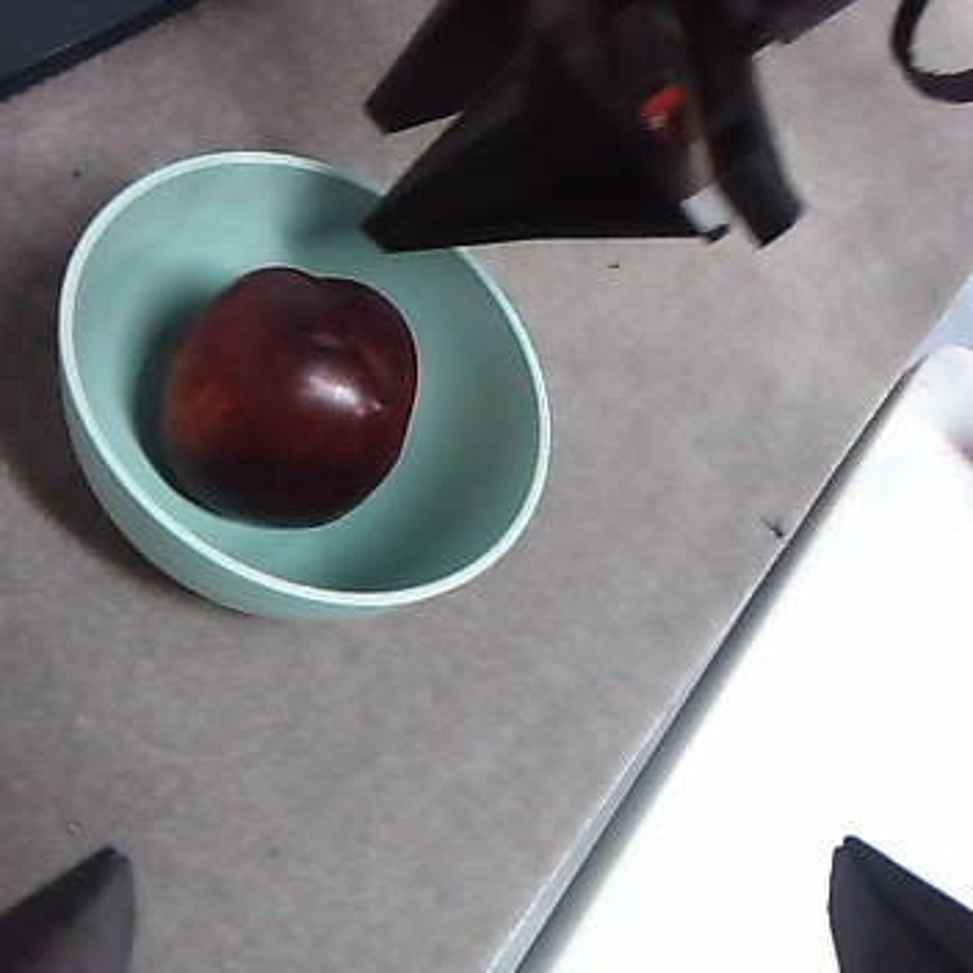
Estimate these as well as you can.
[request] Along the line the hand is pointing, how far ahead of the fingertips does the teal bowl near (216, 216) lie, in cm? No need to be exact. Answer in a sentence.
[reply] The fingertips would draw level with the teal bowl near (216, 216) after a forward move of 22 cm.
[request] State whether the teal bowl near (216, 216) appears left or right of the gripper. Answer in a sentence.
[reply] Measured against the claw, the teal bowl near (216, 216) lies left.
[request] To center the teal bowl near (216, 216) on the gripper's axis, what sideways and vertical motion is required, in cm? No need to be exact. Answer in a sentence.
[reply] Aligning the claw with the teal bowl near (216, 216) in gripper coordinates takes 7 cm to the left and 5 cm up.
